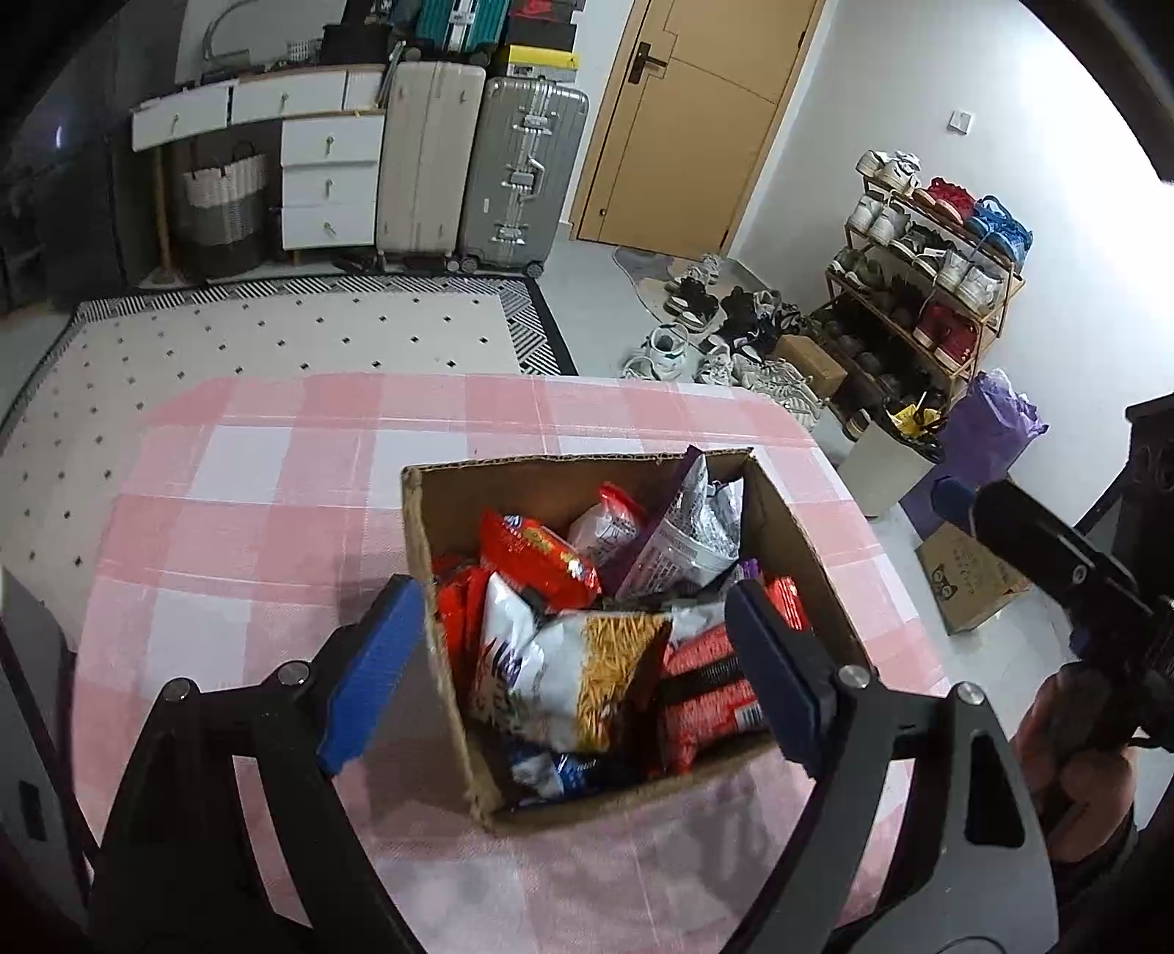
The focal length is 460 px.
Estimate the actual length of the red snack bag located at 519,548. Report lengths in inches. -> 2.6 inches
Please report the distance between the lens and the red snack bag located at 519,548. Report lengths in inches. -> 8.3 inches
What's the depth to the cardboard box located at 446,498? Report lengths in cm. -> 21.3 centimeters
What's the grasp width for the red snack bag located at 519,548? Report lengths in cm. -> 3.3 centimeters
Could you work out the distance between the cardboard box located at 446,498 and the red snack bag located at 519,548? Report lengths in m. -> 0.043 meters
